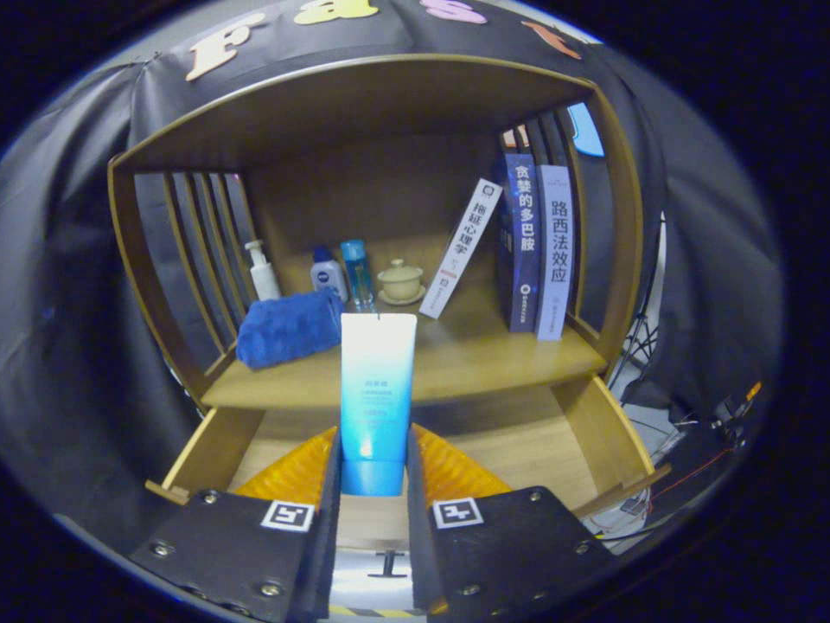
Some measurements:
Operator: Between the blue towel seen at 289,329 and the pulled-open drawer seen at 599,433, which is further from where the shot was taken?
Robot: the blue towel
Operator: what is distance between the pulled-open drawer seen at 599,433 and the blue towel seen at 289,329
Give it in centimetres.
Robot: 44.2 centimetres
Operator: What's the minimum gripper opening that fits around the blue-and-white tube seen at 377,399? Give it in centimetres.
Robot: 3.4 centimetres
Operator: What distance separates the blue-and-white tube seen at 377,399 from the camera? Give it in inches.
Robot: 5.1 inches
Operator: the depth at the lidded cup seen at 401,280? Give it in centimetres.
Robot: 48.0 centimetres
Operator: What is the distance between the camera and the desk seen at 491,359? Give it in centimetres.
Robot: 32.9 centimetres
